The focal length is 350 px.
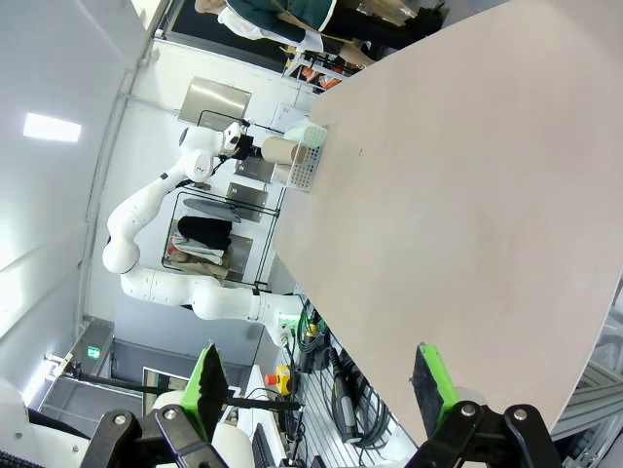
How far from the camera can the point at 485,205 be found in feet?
1.221

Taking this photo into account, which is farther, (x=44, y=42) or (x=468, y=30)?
(x=44, y=42)

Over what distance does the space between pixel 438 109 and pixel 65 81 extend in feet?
9.264

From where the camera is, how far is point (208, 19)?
378.0cm

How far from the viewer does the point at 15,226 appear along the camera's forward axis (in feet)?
6.169

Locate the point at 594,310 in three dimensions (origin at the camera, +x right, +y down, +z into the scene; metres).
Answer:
(0.228, 0.051, 0.219)

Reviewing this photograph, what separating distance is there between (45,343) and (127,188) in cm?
207.8

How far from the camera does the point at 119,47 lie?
279.1cm

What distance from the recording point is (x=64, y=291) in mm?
3135

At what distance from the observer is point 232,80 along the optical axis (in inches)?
158.29

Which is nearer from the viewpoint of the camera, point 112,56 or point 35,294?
point 35,294

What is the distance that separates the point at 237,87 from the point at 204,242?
197.2cm

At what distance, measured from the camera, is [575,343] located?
0.228m

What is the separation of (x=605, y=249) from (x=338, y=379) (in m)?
0.683

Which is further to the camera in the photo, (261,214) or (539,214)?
(261,214)

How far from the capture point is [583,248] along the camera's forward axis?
24.1 centimetres

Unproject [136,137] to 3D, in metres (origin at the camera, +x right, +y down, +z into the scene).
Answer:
(-2.138, -1.324, 3.801)

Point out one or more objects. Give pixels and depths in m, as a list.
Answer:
- basket (307,155): 0.942 m
